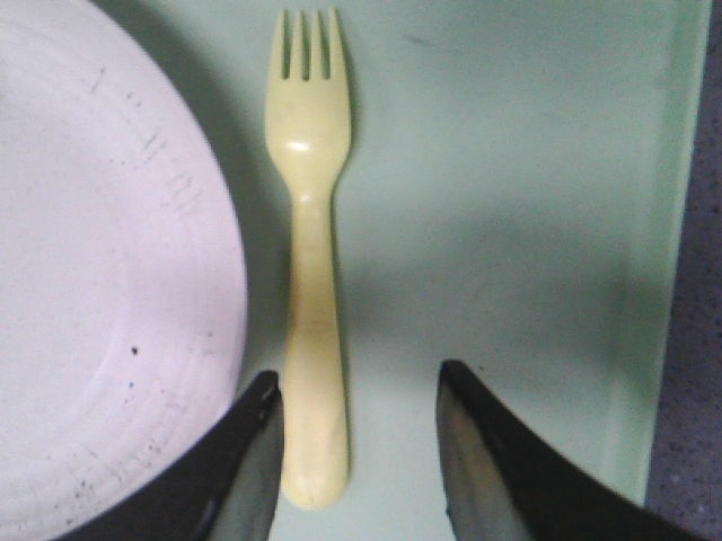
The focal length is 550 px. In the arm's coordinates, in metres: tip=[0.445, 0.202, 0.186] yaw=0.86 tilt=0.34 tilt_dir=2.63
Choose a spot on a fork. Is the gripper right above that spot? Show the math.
Fork: at (311, 248)
Where the gripper would land: (384, 350)
Error right in the picture ≈ -0.021 m
Error up in the picture ≈ 0.033 m
Picture right, in the arm's axes = (cos(yaw), sin(yaw)) = (cos(0.86), sin(0.86)) = (0.652, 0.758)
Picture up, in the arm's axes = (-sin(yaw), cos(yaw)) = (-0.758, 0.652)
Move = error right * picture right + error up * picture up = -0.021 * (0.652, 0.758) + 0.033 * (-0.758, 0.652) = (-0.039, 0.006) m
New position = tip + move = (0.445, 0.202) + (-0.039, 0.006) = (0.406, 0.208) m
Length of the move = sqrt((-0.039)^2 + 0.006^2) = 0.039 m
Lined up (within 0.02 m)? 0.039 >= 0.02, so no
